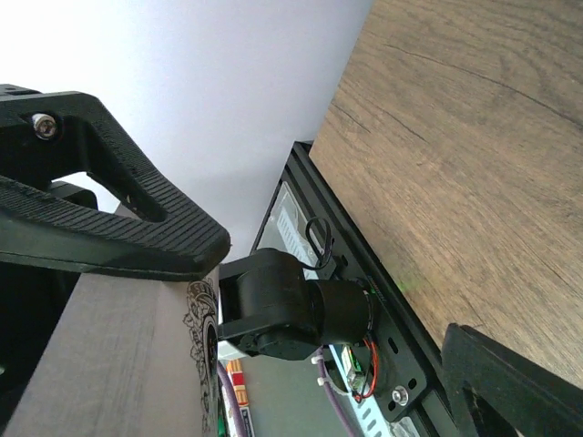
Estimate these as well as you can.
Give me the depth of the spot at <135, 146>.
4.1 inches.
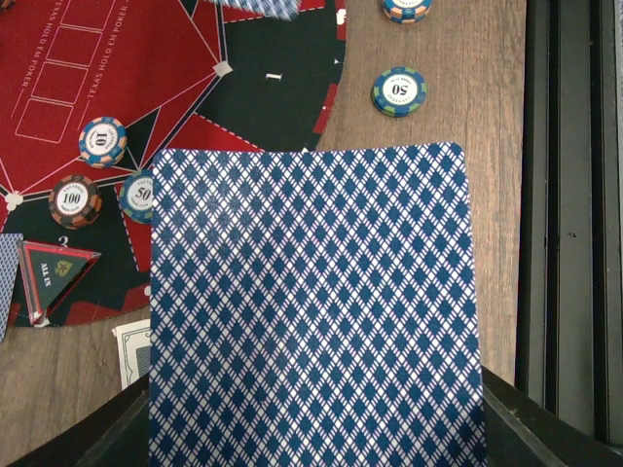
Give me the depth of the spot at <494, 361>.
9.9 inches.
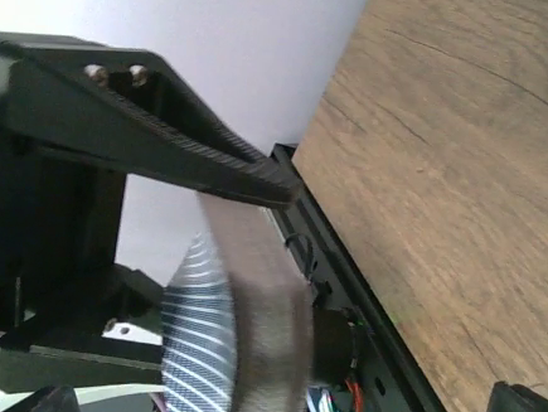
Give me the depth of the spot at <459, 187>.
13.5 inches.
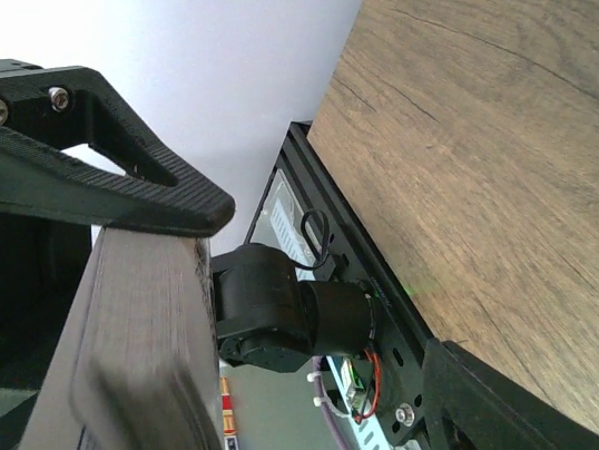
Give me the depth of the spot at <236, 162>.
24.2 inches.
